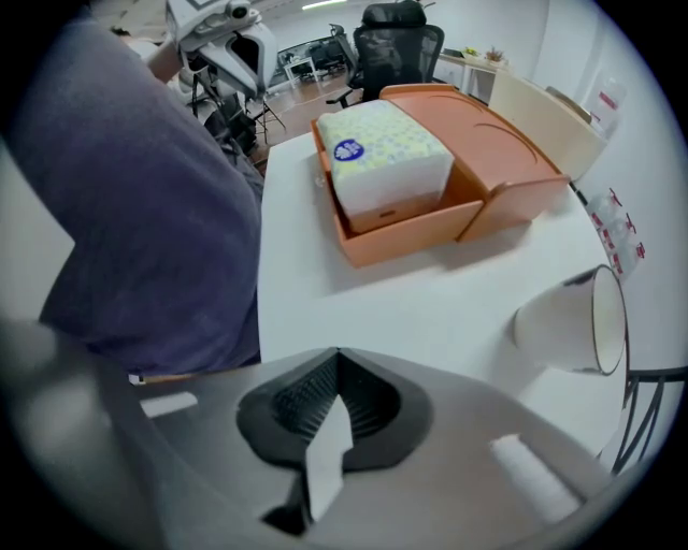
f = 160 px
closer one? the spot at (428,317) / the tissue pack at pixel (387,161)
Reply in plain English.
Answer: Looking at the spot at (428,317) and the tissue pack at pixel (387,161), what sits nearer the lens is the tissue pack at pixel (387,161).
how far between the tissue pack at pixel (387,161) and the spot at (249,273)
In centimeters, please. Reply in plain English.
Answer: The straight-line distance between the tissue pack at pixel (387,161) and the spot at (249,273) is 18.0 centimetres.
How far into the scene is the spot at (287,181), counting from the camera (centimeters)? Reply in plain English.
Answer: The estimated depth of the spot at (287,181) from the camera is 23.1 centimetres.
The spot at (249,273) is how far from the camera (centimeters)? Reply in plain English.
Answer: The spot at (249,273) has a depth from the camera of 17.7 centimetres.
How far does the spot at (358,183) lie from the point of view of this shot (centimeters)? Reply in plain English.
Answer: From where the picture was taken, the spot at (358,183) is about 10.3 centimetres away.
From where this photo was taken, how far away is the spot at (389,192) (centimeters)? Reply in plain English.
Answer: The depth of the spot at (389,192) is 11.3 centimetres.
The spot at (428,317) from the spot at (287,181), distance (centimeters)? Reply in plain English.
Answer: The distance separating the spot at (428,317) and the spot at (287,181) is roughly 26.8 centimetres.
